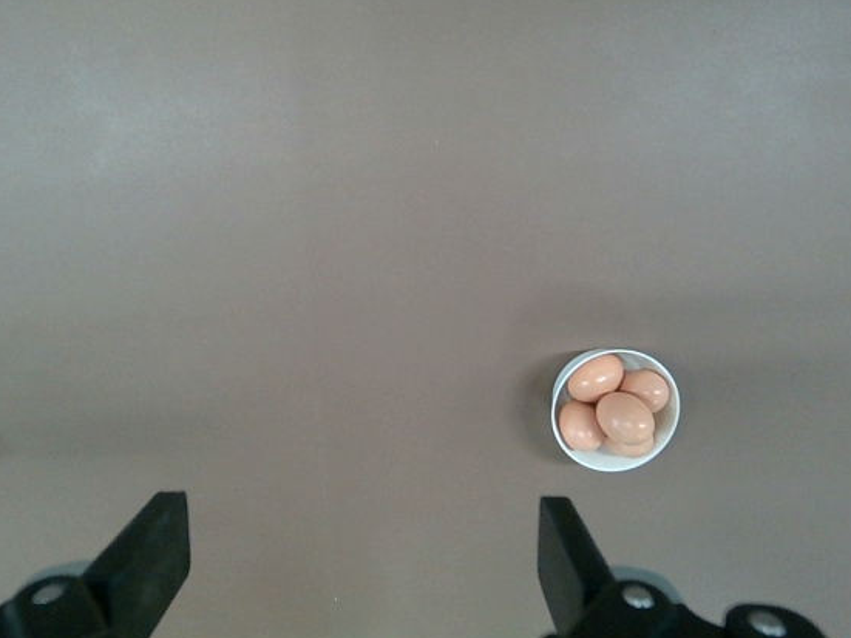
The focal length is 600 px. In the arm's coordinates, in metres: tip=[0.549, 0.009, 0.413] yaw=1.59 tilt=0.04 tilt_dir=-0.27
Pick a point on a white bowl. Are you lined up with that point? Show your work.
White bowl: pixel (598, 459)
Going straight down, the gripper lands at: (397, 289)
Offset right in the image ≈ 0.185 m
Offset up in the image ≈ -0.157 m
Image right, in the arm's axes = (cos(yaw), sin(yaw)) = (cos(1.59), sin(1.59)) = (-0.019, 1.000)
Image up, in the arm's axes = (-sin(yaw), cos(yaw)) = (-1.000, -0.019)
Move = offset right * image right + offset up * image up = 0.185 * (-0.019, 1.000) + (-0.157) * (-1.000, -0.019) = (0.153, 0.188) m
New position = tip + move = (0.549, 0.009) + (0.153, 0.188) = (0.702, 0.197) m
Length of the move = sqrt(0.153^2 + 0.188^2) = 0.242 m
Lined up (within 0.02 m)? 0.242 >= 0.02, so no
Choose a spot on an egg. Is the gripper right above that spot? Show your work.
Egg: pixel (598, 377)
Going straight down, the gripper lands at: (397, 289)
Offset right in the image ≈ 0.183 m
Offset up in the image ≈ -0.078 m
Image right, in the arm's axes = (cos(yaw), sin(yaw)) = (cos(1.59), sin(1.59)) = (-0.019, 1.000)
Image up, in the arm's axes = (-sin(yaw), cos(yaw)) = (-1.000, -0.019)
Move = offset right * image right + offset up * image up = 0.183 * (-0.019, 1.000) + (-0.078) * (-1.000, -0.019) = (0.075, 0.184) m
New position = tip + move = (0.549, 0.009) + (0.075, 0.184) = (0.624, 0.193) m
Length of the move = sqrt(0.075^2 + 0.184^2) = 0.199 m
Lined up (within 0.02 m)? 0.199 >= 0.02, so no
